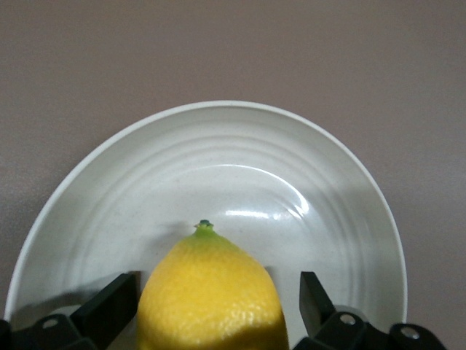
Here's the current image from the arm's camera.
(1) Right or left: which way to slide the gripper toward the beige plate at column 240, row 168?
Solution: right
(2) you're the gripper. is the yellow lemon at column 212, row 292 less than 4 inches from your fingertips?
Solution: yes
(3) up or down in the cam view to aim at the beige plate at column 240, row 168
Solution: up
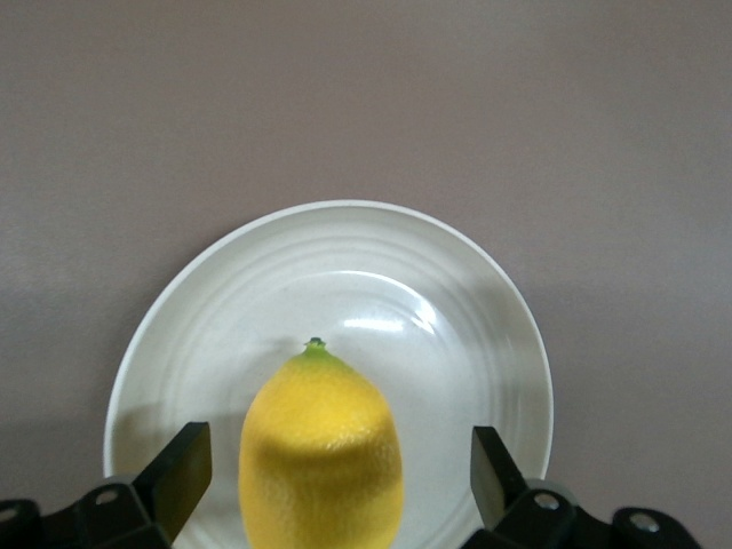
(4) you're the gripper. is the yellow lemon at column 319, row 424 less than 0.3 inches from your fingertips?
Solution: no
